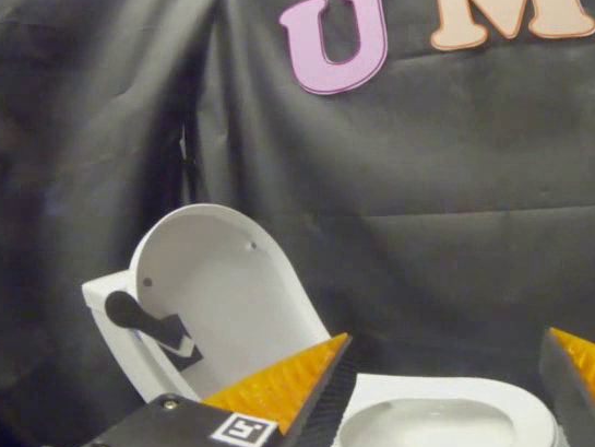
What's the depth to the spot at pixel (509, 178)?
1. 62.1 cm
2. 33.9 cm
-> 1
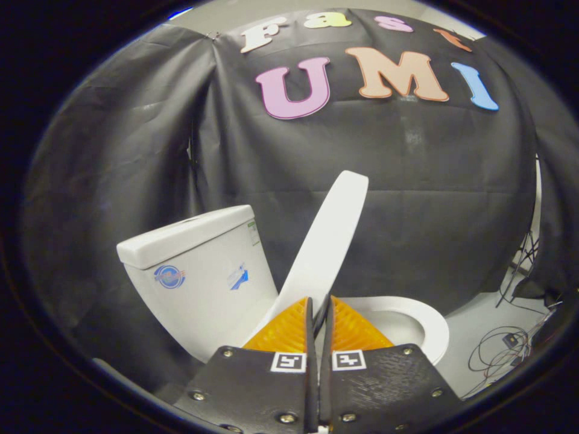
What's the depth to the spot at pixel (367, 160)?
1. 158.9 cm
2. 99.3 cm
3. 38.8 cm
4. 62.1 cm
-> 4
